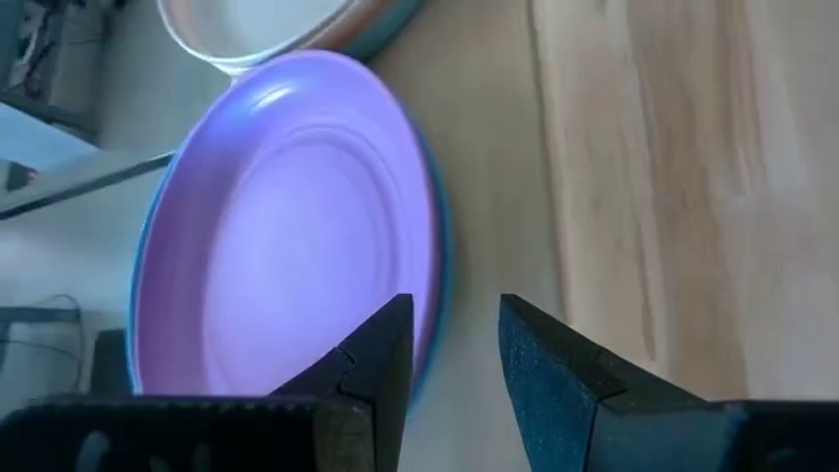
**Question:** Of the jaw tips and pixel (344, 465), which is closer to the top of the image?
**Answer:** the jaw tips

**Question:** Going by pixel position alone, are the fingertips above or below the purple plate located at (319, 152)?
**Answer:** below

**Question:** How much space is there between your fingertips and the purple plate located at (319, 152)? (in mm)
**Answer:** about 113 mm

